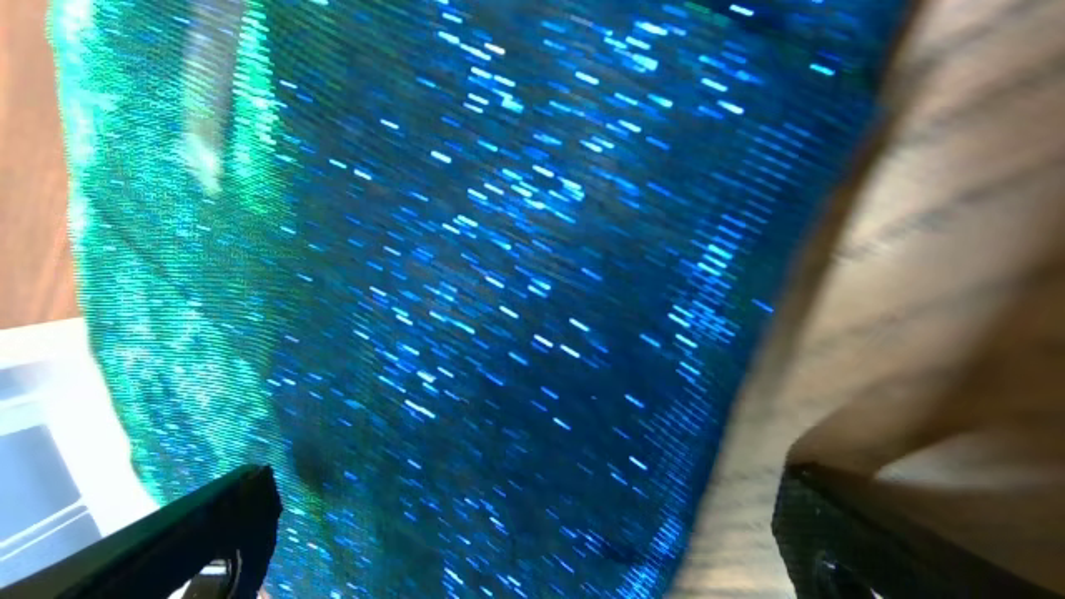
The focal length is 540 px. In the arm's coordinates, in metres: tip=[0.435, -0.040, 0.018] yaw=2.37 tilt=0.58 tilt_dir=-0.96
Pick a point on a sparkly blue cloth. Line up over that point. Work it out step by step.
Sparkly blue cloth: at (445, 208)
Where the gripper would land: (591, 430)
Error right in the picture ≈ -0.034 m
Error up in the picture ≈ 0.045 m
Picture right, in the arm's axes = (cos(yaw), sin(yaw)) = (cos(2.37), sin(2.37)) = (-0.717, 0.697)
Picture up, in the arm's axes = (-sin(yaw), cos(yaw)) = (-0.697, -0.717)
Move = error right * picture right + error up * picture up = -0.034 * (-0.717, 0.697) + 0.045 * (-0.697, -0.717) = (-0.007, -0.056) m
Goal = tip + move = (0.435, -0.040) + (-0.007, -0.056) = (0.428, -0.096) m
Distance to move = sqrt((-0.007)^2 + (-0.056)^2) = 0.056 m
Lined up before the move (within 0.02 m)? 0.056 >= 0.02, so no
